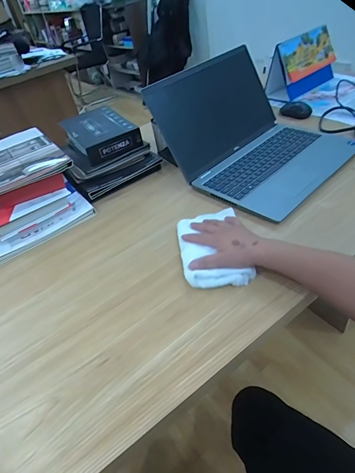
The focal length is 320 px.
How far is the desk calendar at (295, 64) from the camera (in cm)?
100.6
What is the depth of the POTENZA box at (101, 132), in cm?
82.3
